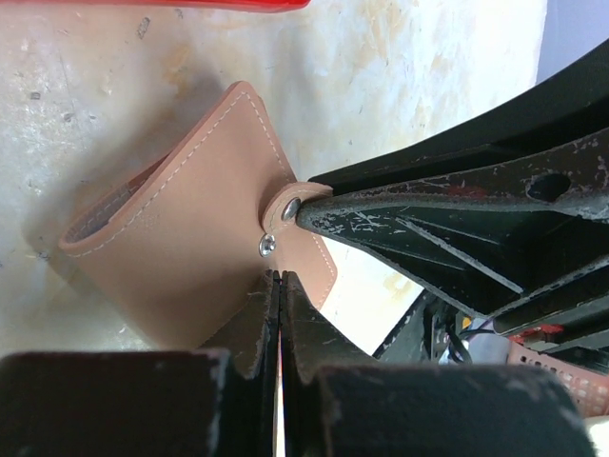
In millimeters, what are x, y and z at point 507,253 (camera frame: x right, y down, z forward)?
(67, 8, 139)

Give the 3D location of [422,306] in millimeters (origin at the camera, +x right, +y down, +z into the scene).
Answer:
(98, 64, 348)

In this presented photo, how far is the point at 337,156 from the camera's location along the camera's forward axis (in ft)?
0.652

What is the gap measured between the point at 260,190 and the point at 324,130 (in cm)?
6.7

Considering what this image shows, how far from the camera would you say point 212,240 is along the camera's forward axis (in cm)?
12.1

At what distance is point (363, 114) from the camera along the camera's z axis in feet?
0.689

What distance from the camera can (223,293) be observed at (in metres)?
0.130

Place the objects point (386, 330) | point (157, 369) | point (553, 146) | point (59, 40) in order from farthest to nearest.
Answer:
point (386, 330), point (553, 146), point (59, 40), point (157, 369)

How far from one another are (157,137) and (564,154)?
110 millimetres

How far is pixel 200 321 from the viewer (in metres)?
0.125

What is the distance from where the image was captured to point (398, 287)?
0.300 m

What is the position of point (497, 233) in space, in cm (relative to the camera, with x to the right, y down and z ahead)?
(6.2, 0.2, 13.7)

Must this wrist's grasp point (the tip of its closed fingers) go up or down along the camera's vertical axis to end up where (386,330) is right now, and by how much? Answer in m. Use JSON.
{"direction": "down", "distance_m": 0.055}

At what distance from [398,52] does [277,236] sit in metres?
0.141

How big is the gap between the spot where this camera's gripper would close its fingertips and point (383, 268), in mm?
136

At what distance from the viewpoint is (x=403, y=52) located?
231mm

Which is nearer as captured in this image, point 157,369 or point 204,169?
point 157,369

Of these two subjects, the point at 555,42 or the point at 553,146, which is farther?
the point at 555,42

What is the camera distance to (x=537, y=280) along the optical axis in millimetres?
132

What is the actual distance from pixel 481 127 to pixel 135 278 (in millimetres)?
109

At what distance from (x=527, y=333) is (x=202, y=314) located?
11.0 cm

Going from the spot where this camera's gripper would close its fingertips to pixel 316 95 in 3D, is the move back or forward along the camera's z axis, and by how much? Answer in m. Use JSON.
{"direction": "forward", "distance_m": 0.027}

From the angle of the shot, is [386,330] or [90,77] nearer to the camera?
[90,77]

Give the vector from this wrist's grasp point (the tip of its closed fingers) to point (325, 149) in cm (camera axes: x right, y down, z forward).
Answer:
(1.9, -5.5, 4.2)

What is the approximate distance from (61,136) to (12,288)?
3.9cm

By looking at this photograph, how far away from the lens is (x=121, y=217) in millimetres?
97

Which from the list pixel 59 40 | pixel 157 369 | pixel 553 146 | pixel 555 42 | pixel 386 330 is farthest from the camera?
pixel 555 42
